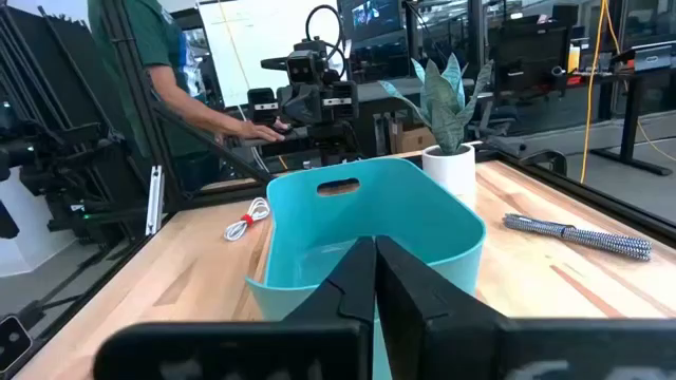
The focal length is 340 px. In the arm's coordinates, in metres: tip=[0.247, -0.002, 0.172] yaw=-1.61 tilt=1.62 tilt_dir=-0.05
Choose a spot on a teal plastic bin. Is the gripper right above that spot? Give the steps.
Teal plastic bin: at (399, 206)
Going straight down, the gripper lands: below the picture
Error right in the picture ≈ 0.046 m
Error up in the picture ≈ 0.311 m
Picture right, in the arm's axes = (cos(yaw), sin(yaw)) = (cos(-1.61), sin(-1.61)) = (-0.039, -0.999)
Picture up, in the arm's axes = (-sin(yaw), cos(yaw)) = (0.999, -0.039)
Move = error right × picture right + error up × picture up = 0.046 × (-0.039, -0.999) + 0.311 × (0.999, -0.039) = (0.309, -0.058) m
New position = tip + move = (0.247, -0.002) + (0.309, -0.058) = (0.556, -0.060) m
Distance to move = √(0.309² + (-0.058)²) = 0.314 m
Lined up (within 0.02 m)? 0.314 ≥ 0.02, so no
